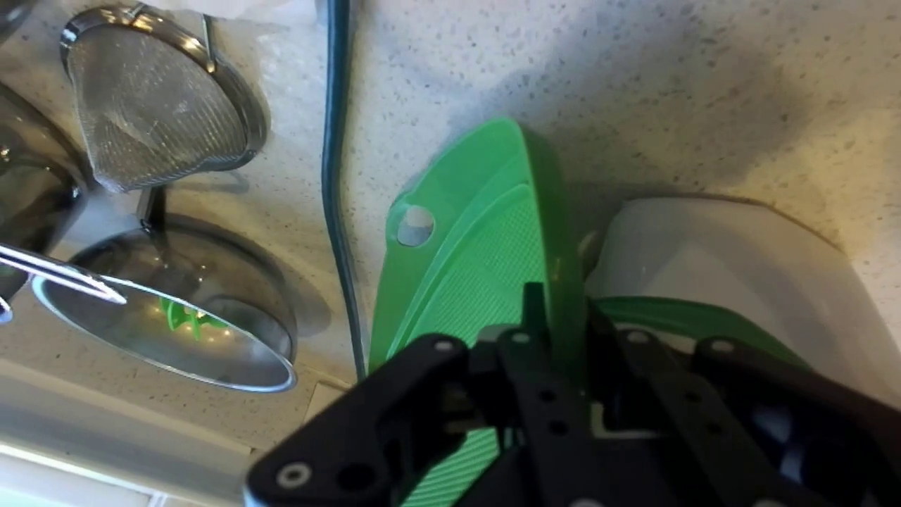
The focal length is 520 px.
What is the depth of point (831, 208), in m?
0.24
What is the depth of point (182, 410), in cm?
52.1
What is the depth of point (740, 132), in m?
0.22
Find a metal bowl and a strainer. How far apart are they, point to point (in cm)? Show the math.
Metal bowl: pixel (186, 263), depth ≈ 34.6 cm
Strainer: pixel (170, 110), depth ≈ 24.2 cm
Difference in the image plane ≈ 8.7 cm
Depth difference = 34.6 - 24.2 = 10.4 cm
Total distance = sqrt(difference in the image plane^2 + depth difference^2) = sqrt(8.7^2 + 10.4^2) = 13.6 cm
